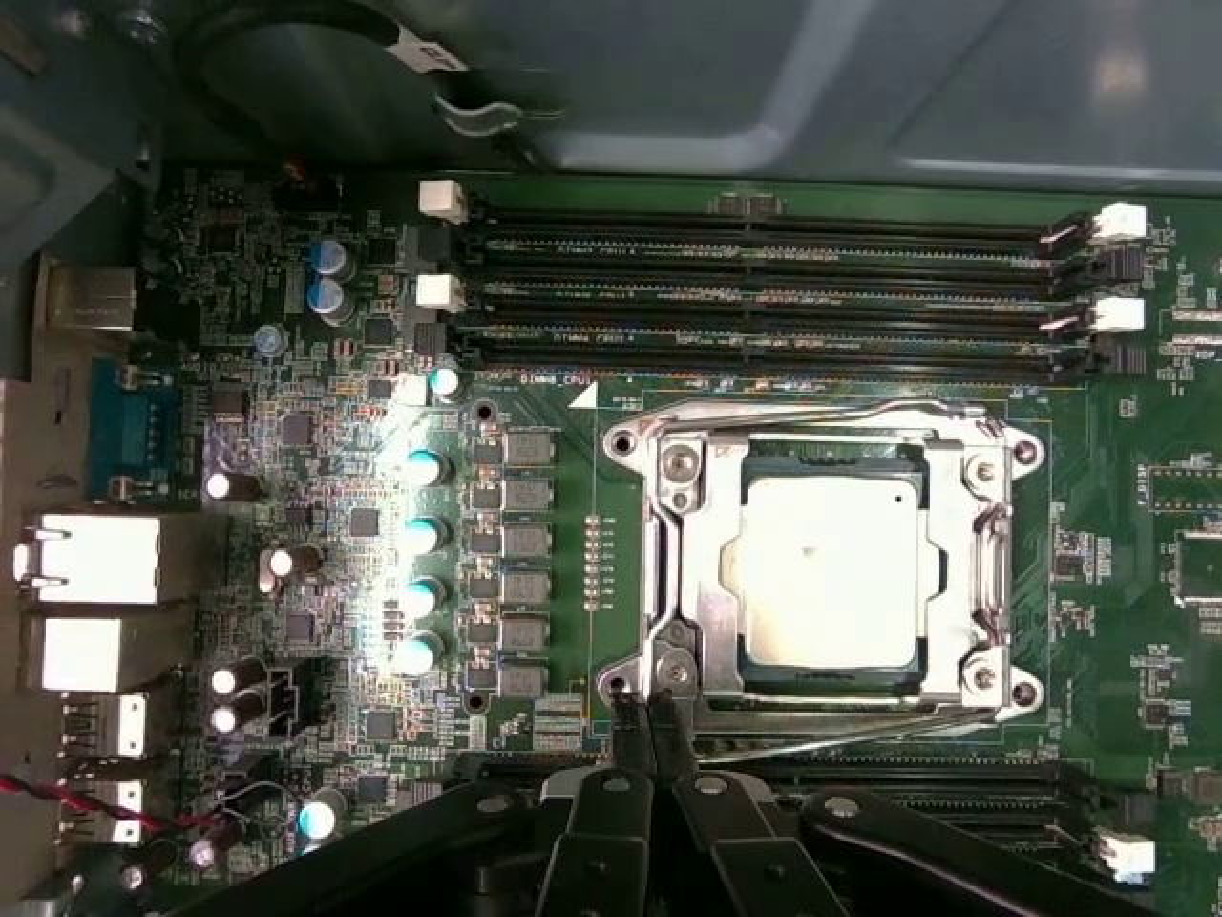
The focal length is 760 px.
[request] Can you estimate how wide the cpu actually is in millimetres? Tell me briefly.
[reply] Something like 44 mm.
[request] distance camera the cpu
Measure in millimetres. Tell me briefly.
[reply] Close to 170 mm.
